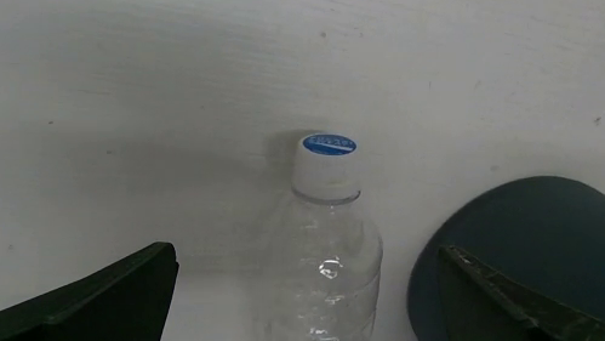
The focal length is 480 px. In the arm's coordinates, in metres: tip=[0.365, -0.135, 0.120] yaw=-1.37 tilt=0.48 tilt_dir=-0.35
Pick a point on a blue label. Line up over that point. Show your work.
Blue label: at (320, 143)
Going straight down, the gripper lands at: (255, 139)
Gap right in the picture ≈ 0.027 m
Gap up in the picture ≈ 0.005 m
Picture right, in the arm's axes = (cos(yaw), sin(yaw)) = (cos(-1.37), sin(-1.37)) = (0.199, -0.980)
Picture up, in the arm's axes = (-sin(yaw), cos(yaw)) = (0.980, 0.199)
Move = gap right × picture right + gap up × picture up = 0.027 × (0.199, -0.980) + 0.005 × (0.980, 0.199) = (0.010, -0.025) m
Goal = tip + move = (0.365, -0.135) + (0.010, -0.025) = (0.375, -0.160) m
Distance to move = √(0.010² + (-0.025)²) = 0.027 m
Lined up already (within 0.02 m)? 0.027 ≥ 0.02, so no
